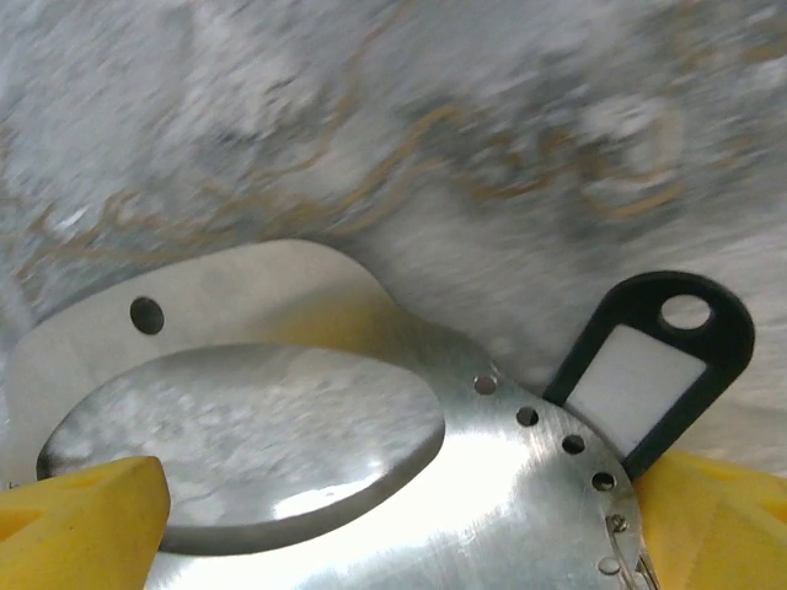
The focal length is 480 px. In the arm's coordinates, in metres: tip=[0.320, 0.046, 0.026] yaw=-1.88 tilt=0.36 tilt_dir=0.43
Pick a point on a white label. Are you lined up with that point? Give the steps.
White label: pixel (653, 369)
Where the gripper would land: (413, 448)
Offset right in the picture ≈ 0.045 m
Offset up in the picture ≈ 0.024 m
Picture right, in the arm's axes = (cos(yaw), sin(yaw)) = (cos(-1.88), sin(-1.88)) = (-0.304, -0.953)
Picture up, in the arm's axes = (-sin(yaw), cos(yaw)) = (0.953, -0.304)
Move = offset right × picture right + offset up × picture up = 0.045 × (-0.304, -0.953) + 0.024 × (0.953, -0.304) = (0.009, -0.050) m
Target = tip + move = (0.320, 0.046) + (0.009, -0.050) = (0.329, -0.004) m
Distance to move = √(0.009² + (-0.050)²) = 0.051 m
Lined up (within 0.02 m)? 0.051 ≥ 0.02, so no
